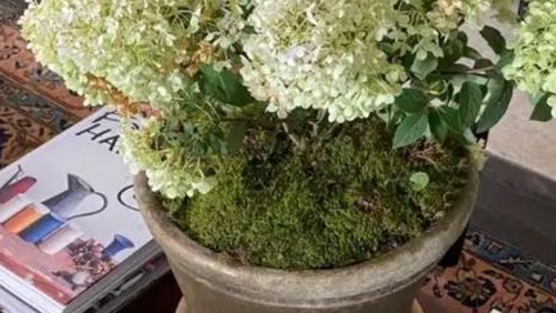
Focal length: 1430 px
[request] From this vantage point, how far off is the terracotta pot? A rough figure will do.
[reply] That's 1.3 m.
